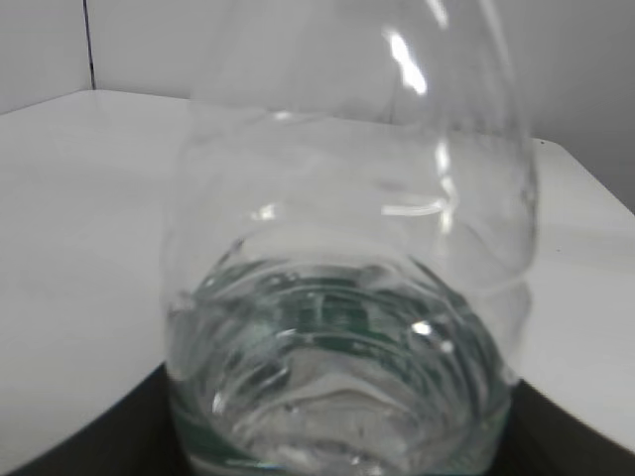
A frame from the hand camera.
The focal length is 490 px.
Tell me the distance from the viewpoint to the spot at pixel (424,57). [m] 0.485 m
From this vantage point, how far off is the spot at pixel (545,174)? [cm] 43.8 cm
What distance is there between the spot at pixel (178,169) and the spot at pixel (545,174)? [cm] 31.8 cm
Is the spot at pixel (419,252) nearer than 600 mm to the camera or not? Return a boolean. true
